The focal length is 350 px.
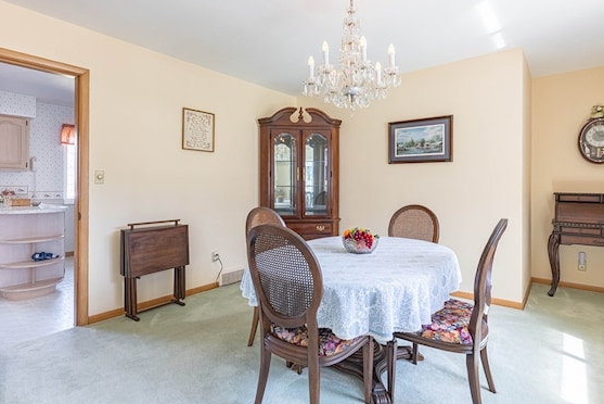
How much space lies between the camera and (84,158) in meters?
2.75

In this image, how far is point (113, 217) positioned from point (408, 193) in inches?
115

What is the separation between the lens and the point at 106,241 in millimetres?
2918

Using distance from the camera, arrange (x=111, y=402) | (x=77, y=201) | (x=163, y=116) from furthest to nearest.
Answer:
(x=163, y=116) > (x=77, y=201) > (x=111, y=402)

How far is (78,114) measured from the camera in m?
2.74

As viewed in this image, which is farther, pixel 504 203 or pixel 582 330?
pixel 504 203

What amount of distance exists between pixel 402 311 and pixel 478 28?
7.85ft

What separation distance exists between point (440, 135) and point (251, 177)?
85.4 inches

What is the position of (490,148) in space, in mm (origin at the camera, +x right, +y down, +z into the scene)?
(1784, -507, 3314)

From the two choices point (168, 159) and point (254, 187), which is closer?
point (168, 159)

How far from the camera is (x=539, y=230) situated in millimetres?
4011

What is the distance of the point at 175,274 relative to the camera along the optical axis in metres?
3.30

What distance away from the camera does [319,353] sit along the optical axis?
1.49 m

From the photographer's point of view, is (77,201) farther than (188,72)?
No

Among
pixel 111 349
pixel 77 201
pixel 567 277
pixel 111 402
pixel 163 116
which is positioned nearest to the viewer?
pixel 111 402

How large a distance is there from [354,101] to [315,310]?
1399mm

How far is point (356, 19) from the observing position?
255cm

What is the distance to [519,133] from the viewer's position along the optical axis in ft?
10.4

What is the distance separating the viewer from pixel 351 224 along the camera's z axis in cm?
420

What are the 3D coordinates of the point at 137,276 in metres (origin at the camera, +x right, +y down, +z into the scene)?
(-1.38, 0.62, 2.86)

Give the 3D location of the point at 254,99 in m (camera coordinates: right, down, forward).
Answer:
(-0.58, -1.23, 4.18)

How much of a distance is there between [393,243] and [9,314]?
3397 millimetres

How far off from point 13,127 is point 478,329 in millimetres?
5957
